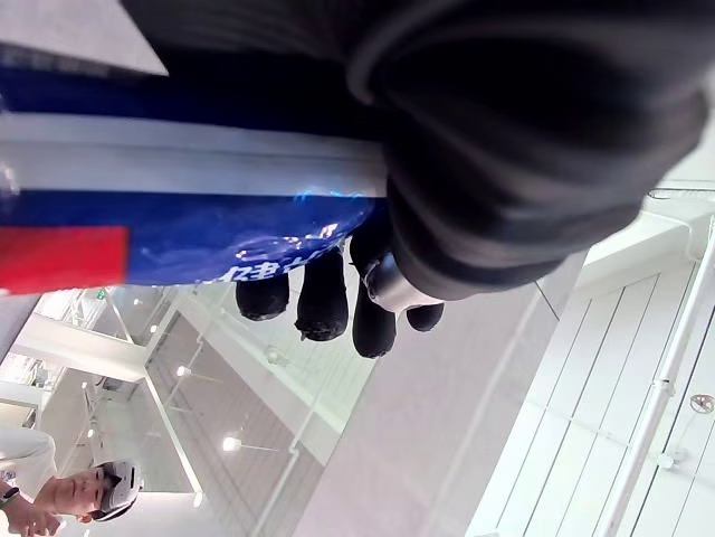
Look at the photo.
What's the depth to the tube @ [168, 241]?
A: 6.7 centimeters
B: 13.7 centimeters

A

What's the depth to point [439, 297]?
A: 17.0 centimeters
B: 4.2 centimeters
C: 2.1 centimeters
D: 8.5 centimeters

D

What's the depth to point [332, 140]?
A: 13.1 centimeters
B: 7.4 centimeters

B

What's the depth to point [560, 263]?
A: 7.9 centimeters
B: 16.1 centimeters
C: 11.3 centimeters

A

What's the depth to point [426, 218]?
A: 3.4 centimeters
B: 7.0 centimeters
C: 10.1 centimeters
D: 4.9 centimeters

B

